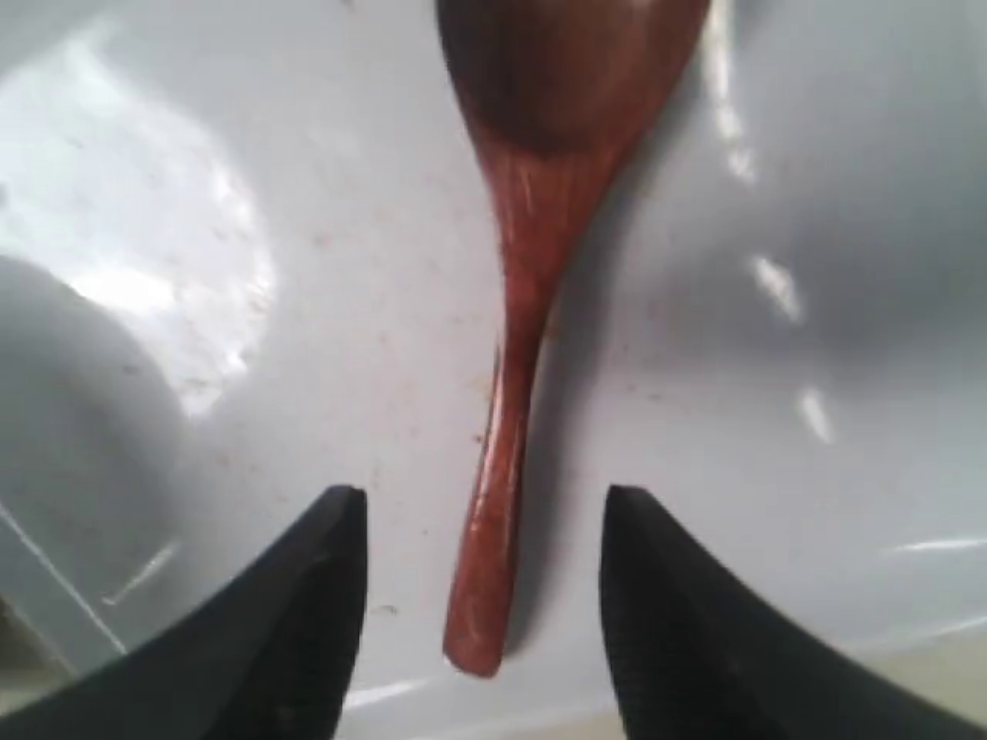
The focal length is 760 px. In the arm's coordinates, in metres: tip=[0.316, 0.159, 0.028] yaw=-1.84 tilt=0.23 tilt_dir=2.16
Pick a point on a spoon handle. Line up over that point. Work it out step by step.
Spoon handle: at (481, 594)
Spot straight below the gripper: (513, 412)
Offset right in the picture ≈ -0.005 m
Offset up in the picture ≈ -0.050 m
Picture right, in the arm's axes = (cos(yaw), sin(yaw)) = (cos(-1.84), sin(-1.84)) = (-0.266, -0.964)
Picture up, in the arm's axes = (-sin(yaw), cos(yaw)) = (0.964, -0.266)
Move = offset right × picture right + offset up × picture up = -0.005 × (-0.266, -0.964) + (-0.050) × (0.964, -0.266) = (-0.047, 0.018) m
Target = tip + move = (0.316, 0.159) + (-0.047, 0.018) = (0.269, 0.177) m
Distance to move = √((-0.047)² + 0.018²) = 0.050 m
Lined up already (within 0.02 m)? 0.050 ≥ 0.02, so no
